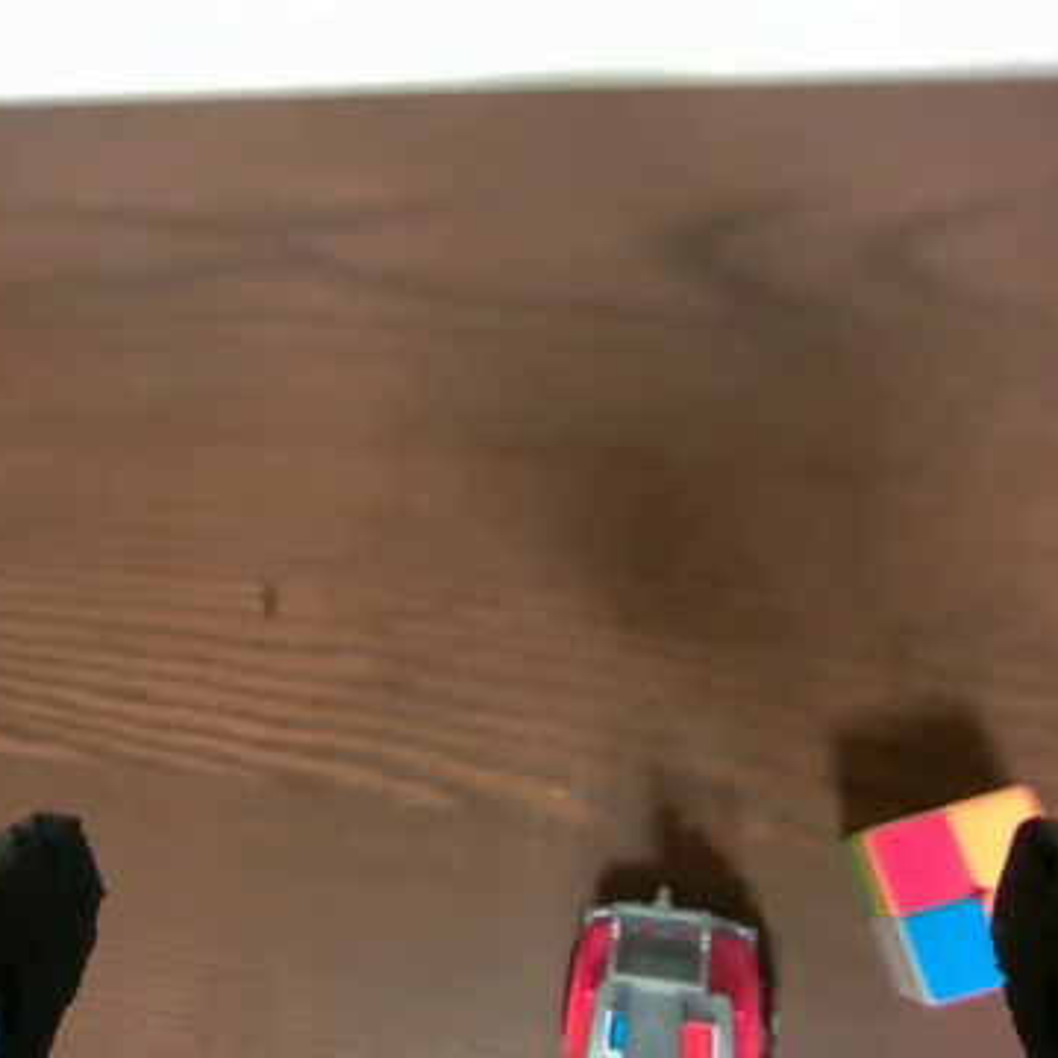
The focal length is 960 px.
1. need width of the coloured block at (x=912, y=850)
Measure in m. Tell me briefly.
Around 0.026 m across.
